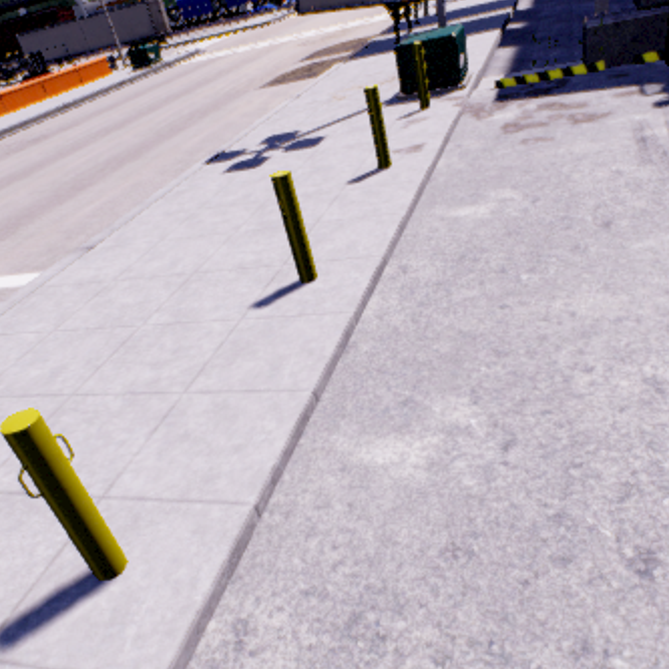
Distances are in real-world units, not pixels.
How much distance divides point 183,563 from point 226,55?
3912 cm

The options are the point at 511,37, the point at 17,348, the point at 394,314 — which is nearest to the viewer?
the point at 394,314

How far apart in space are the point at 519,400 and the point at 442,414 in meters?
0.58

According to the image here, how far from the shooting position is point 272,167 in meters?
12.1

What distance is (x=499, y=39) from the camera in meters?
20.1

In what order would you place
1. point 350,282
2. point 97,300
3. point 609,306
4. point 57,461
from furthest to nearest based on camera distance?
point 97,300, point 350,282, point 609,306, point 57,461

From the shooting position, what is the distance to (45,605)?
3.85 metres

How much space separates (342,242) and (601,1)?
1003cm

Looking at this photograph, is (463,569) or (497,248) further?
(497,248)

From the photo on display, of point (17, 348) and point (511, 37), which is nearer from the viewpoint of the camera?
point (17, 348)

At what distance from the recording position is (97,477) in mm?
4902

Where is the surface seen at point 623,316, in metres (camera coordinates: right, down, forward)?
(2.47, -0.14, 5.45)

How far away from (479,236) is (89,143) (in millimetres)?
17487

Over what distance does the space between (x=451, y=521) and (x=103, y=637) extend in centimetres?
214

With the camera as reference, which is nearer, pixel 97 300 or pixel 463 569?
pixel 463 569

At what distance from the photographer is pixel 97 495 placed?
185 inches

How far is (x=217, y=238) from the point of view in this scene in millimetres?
9279

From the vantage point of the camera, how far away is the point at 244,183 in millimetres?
11555

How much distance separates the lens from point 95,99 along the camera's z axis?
110ft

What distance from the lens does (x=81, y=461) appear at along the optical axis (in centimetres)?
515

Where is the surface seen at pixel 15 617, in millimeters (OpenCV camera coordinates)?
(-1942, 1735, 3822)

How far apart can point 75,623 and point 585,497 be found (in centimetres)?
314

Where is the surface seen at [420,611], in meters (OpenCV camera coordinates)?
(0.47, 1.52, 3.37)
